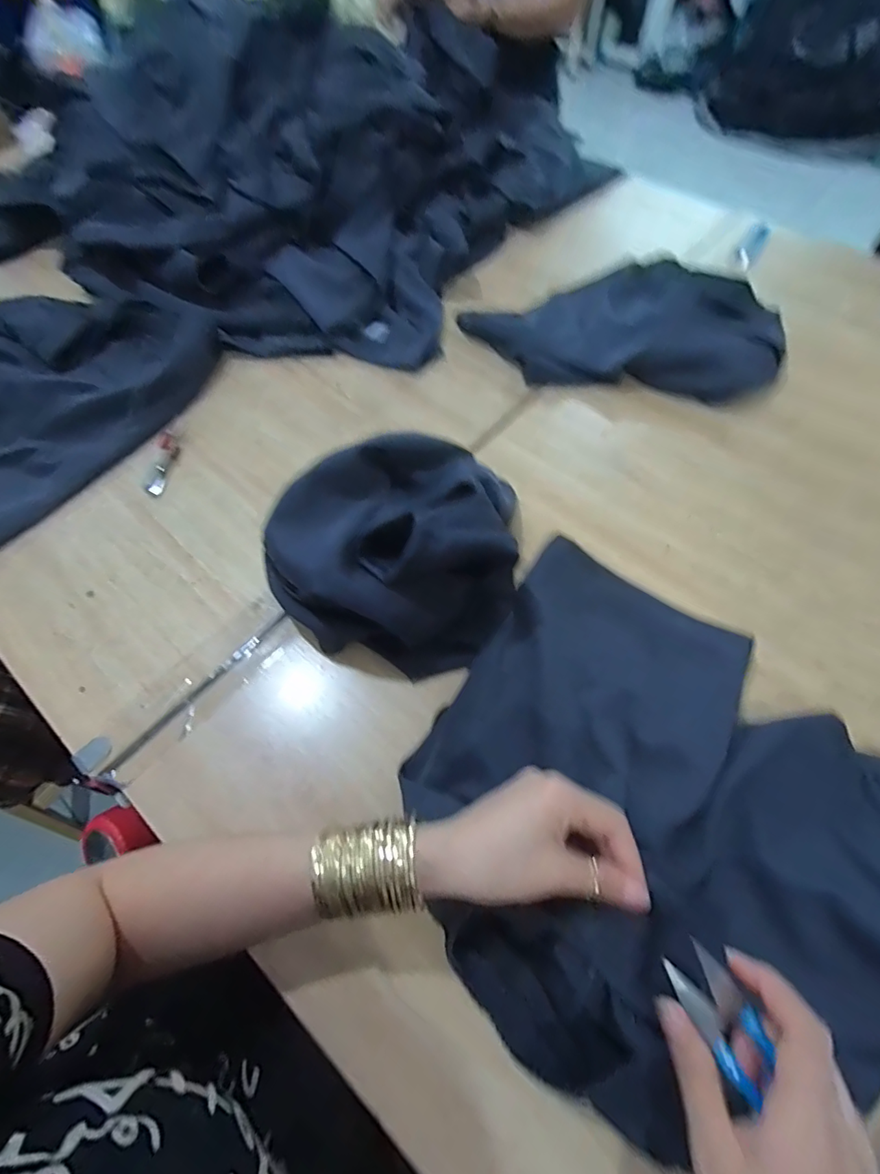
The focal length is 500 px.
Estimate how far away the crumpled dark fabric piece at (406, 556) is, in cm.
44.7
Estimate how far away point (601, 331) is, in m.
0.62
